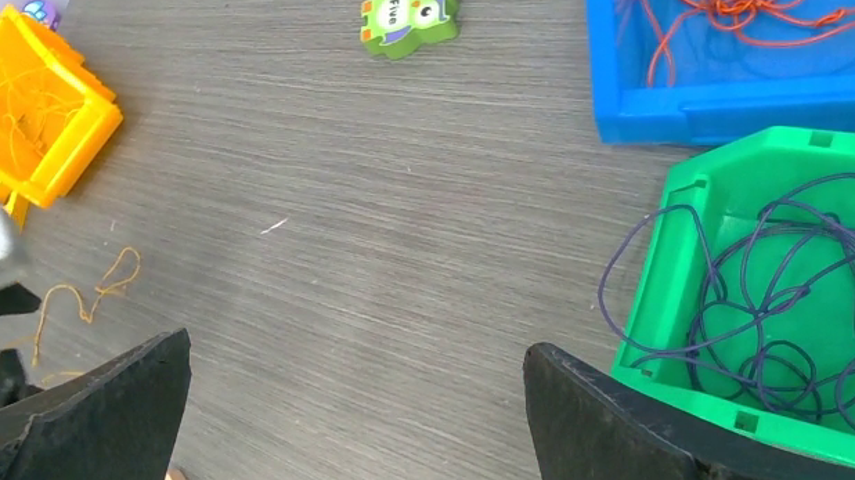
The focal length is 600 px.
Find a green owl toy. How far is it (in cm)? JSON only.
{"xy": [408, 17], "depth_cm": 41.9}
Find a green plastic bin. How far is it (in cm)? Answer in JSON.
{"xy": [739, 176], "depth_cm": 26.4}
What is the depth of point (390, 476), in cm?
35.8
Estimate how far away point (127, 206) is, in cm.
54.1
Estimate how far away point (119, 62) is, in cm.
60.9
